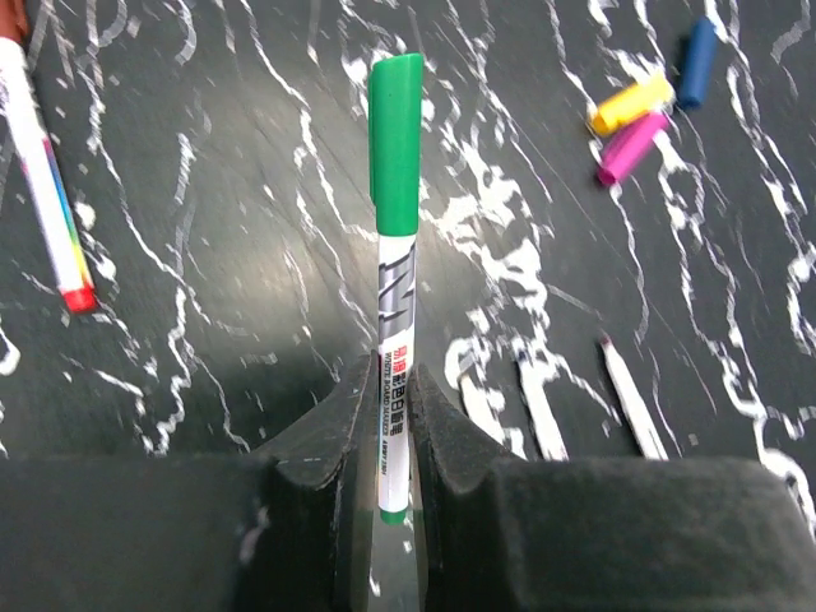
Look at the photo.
* **the green cap at (x=395, y=82) camera depth:** 109 millimetres
* **the pink-purple cap at (x=633, y=140) camera distance:** 233 millimetres
* **longest extent of the pink-purple cap at (x=633, y=140):** 44 millimetres
* **true length of the green cap at (x=395, y=82):** 40 millimetres
